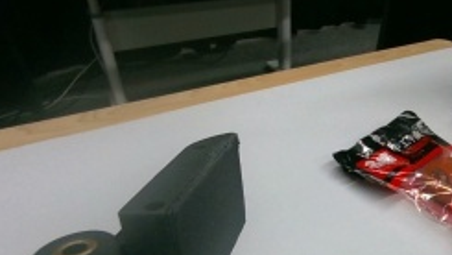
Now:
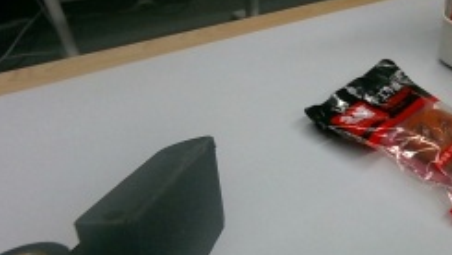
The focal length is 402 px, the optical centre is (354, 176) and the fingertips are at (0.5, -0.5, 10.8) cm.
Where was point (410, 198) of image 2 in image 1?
[426, 237]
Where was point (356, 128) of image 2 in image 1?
[379, 172]
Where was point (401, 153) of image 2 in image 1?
[420, 195]
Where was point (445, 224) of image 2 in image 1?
out of view
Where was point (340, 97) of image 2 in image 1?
[365, 143]
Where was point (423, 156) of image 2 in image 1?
[440, 199]
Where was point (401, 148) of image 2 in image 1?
[419, 191]
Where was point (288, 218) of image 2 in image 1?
[314, 251]
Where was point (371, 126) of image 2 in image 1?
[393, 171]
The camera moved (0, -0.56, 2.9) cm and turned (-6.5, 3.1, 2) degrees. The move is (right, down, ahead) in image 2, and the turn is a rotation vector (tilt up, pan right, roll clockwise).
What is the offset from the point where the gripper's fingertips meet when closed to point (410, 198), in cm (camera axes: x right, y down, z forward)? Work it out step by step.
Same point in image 1: (426, 237)
Lens distortion: small, but the point shifts too little to triangulate reliably
Estimated depth ≈ 28.5 cm
Right of the camera = (x − centre x) × depth / focal length = (410 − 354) × 28.5 / 402 = 4.0 cm
Down from the camera = (y − centre y) × depth / focal length = (198 − 176) × 28.5 / 402 = 1.6 cm
Offset = (right, down, depth) − fingertips = (4.0, 1.6, 28.5) − (0.5, -0.5, 10.8) = (3.5, 2.1, 17.7) cm
If I closed now, would that point be between the fingertips? no
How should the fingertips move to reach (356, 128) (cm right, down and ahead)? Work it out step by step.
Same point in image 1: (379, 172)
Lens distortion: small
Without the rotation = (379, 172) rotated by (6.5, -3.1, -2) degrees = (356, 126)
Shift in y = 126 − 128 = -2 px, too small to triangulate
Estimated depth ≈ 31.7 cm
Right of the camera = (x − centre x) × depth / focal length = (356 − 354) × 31.7 / 402 = 0.2 cm
Down from the camera = (y − centre y) × depth / focal length = (128 − 176) × 31.7 / 402 = -3.8 cm
Offset = (right, down, depth) − fingertips = (0.2, -3.8, 31.7) − (0.5, -0.5, 10.8) = (-0.3, -3.3, 20.9) cm
If I closed now, would that point be between the fingertips? no
